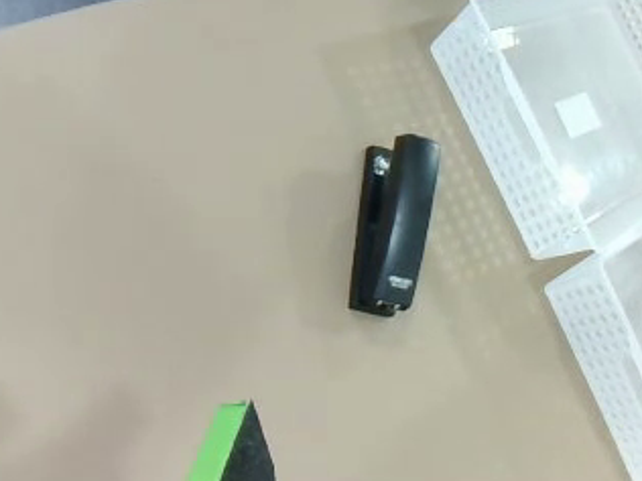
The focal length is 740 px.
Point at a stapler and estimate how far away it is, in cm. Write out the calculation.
Pixel: (395, 226)
Opposite edges: (384, 314), (404, 135)
Apparent span = sqrt((404 - 384)^2 + (314 - 135)^2) = 180 px
Real span: about 11.7 cm
Distance = focal length * real span / apparent span = 740 * 11.7 / 180 = 48.1 cm
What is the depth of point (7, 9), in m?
1.284
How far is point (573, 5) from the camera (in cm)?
66.6
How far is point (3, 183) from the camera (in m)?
0.383
